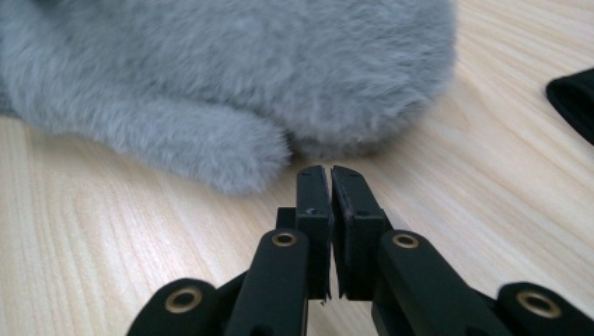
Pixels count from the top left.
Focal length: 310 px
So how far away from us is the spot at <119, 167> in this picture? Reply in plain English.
Seen from the camera, the spot at <119, 167> lies at a depth of 15.6 cm.
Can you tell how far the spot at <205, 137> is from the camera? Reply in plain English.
From the viewpoint of this photo, the spot at <205, 137> is 12.3 cm away.
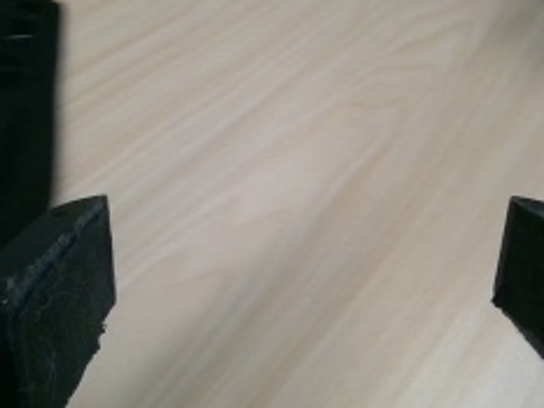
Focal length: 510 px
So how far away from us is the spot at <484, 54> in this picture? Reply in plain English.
Seen from the camera, the spot at <484, 54> lies at a depth of 32.4 cm.
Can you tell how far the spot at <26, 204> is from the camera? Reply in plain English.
From the viewpoint of this photo, the spot at <26, 204> is 21.6 cm away.
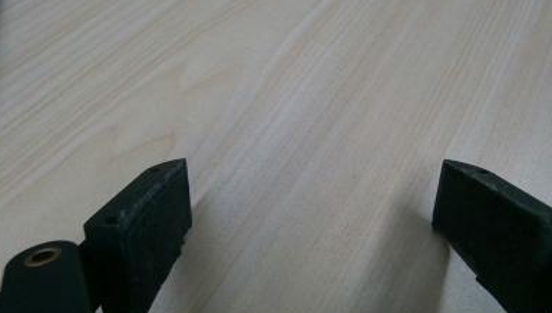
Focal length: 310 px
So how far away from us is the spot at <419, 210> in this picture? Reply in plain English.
Seen from the camera, the spot at <419, 210> lies at a depth of 10.5 cm.
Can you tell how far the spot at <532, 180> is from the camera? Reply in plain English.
From the viewpoint of this photo, the spot at <532, 180> is 10.9 cm away.
